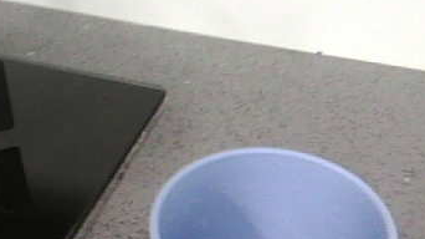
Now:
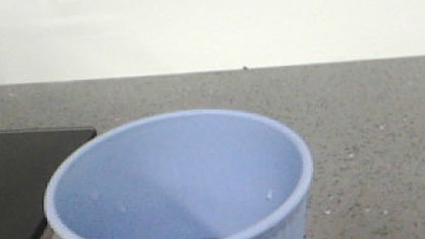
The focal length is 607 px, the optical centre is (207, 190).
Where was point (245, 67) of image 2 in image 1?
[319, 52]
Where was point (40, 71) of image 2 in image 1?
[117, 9]
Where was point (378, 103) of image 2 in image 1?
out of view
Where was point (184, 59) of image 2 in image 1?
[261, 30]
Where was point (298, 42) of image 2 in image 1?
[378, 41]
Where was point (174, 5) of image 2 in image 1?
out of view
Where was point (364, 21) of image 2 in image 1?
out of view
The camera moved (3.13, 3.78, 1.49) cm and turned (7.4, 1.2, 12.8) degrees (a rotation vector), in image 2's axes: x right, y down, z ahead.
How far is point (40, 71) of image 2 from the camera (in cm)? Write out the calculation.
Match in image 1: (117, 9)
Lens distortion: small
Without the rotation = (117, 9) rotated by (-7.4, -1.2, -12.8) degrees = (78, 115)
Disparity in y = 115 − 71 = 44 px
Pixels from centre = 115 − 190 = -75 px
Depth = (focal length × move down − pixels from centre × move ahead) ÷ disparity = (607 × 3.78 − (-75) × 1.49) ÷ 44 = (2294.46 − (-111.75)) ÷ 44 = 2406.21 ÷ 44 = 54.7 cm
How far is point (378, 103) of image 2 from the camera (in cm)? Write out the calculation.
Match in image 1: out of view, so can't triangulate
Depth ≈ 43.2 cm
